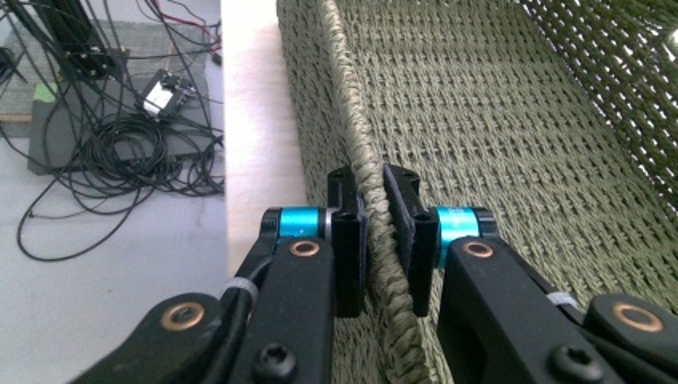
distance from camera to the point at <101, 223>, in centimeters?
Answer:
83.8 centimeters
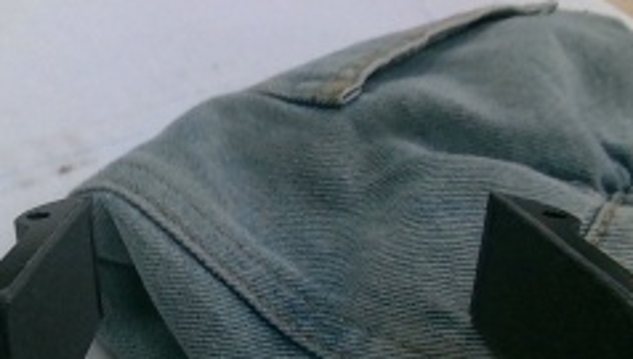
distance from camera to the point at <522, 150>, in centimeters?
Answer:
13.3 centimeters
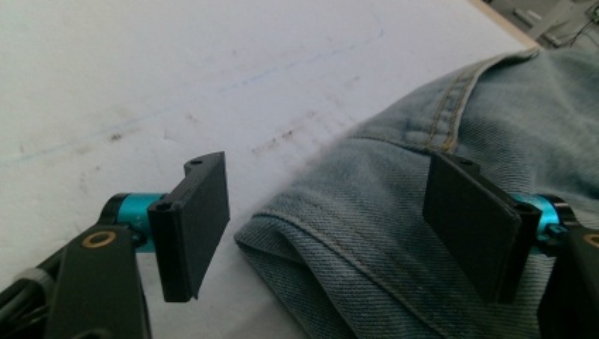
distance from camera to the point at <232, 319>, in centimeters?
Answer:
10.1 centimeters
